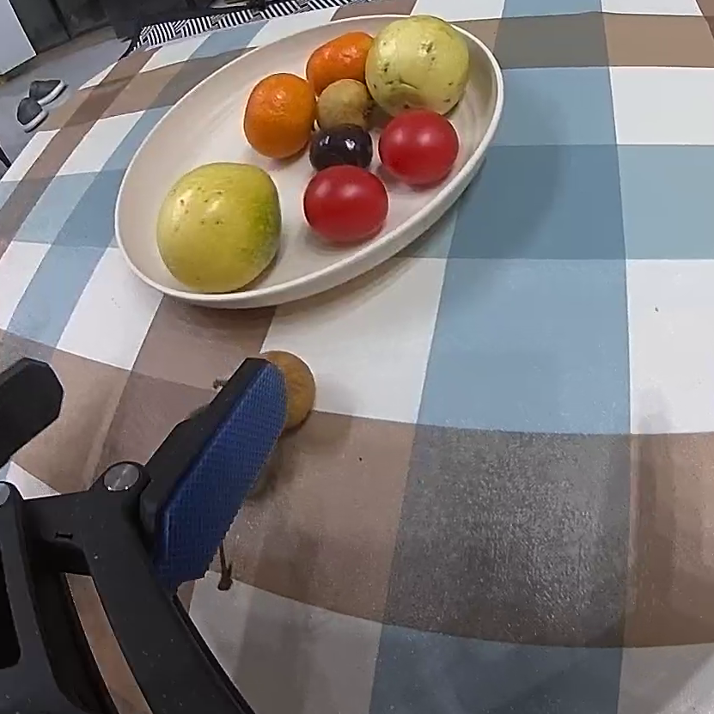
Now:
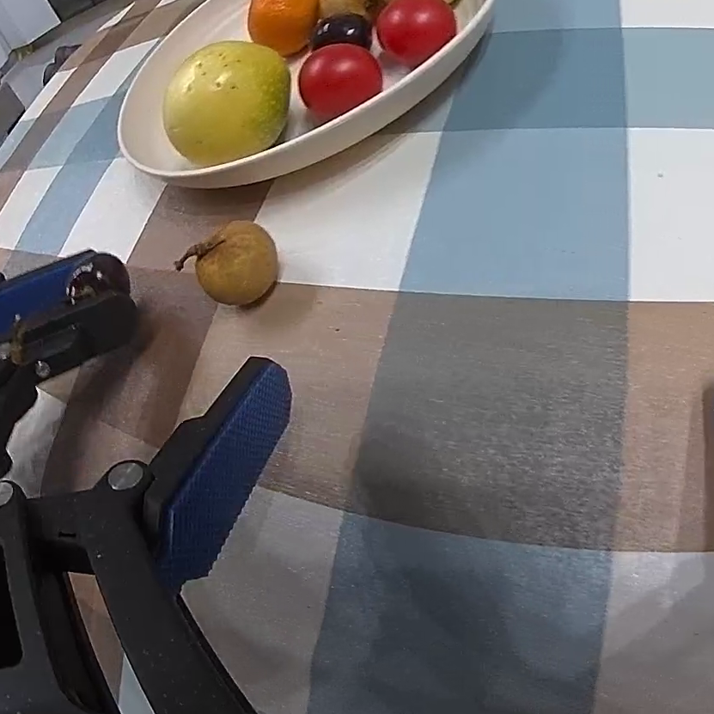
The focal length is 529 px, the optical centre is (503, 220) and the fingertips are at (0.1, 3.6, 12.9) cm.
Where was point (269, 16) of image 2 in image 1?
[267, 122]
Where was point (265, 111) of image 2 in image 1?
[254, 239]
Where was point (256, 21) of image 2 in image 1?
[253, 125]
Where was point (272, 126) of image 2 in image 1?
[265, 250]
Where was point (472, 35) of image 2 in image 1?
[477, 163]
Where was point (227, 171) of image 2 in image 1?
[227, 300]
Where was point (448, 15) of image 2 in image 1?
[450, 134]
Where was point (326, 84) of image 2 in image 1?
[330, 209]
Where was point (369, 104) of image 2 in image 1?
[378, 242]
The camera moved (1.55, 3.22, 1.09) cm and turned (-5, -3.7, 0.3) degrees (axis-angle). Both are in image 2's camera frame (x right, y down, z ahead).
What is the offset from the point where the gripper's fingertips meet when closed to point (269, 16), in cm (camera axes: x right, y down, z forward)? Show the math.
In image 1: (267, 122)
Lens distortion: too large to triangulate
Depth: about 23.6 cm
Right of the camera: about -12.0 cm
Down from the camera: about -10.4 cm
From the fingertips = (right, down, depth) - fingertips = (-12.0, -10.4, 23.6) - (0.1, 3.6, 12.9) = (-12.1, -14.0, 10.7) cm
Would closing now pinch that exact spot? no
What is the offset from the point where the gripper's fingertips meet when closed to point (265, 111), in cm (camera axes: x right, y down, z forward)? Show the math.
In image 1: (254, 239)
Lens distortion: too large to triangulate
Depth: about 19.3 cm
Right of the camera: about -9.6 cm
Down from the camera: about -4.4 cm
From the fingertips = (right, down, depth) - fingertips = (-9.6, -4.4, 19.3) - (0.1, 3.6, 12.9) = (-9.7, -8.0, 6.4) cm
Would closing now pinch that exact spot? no
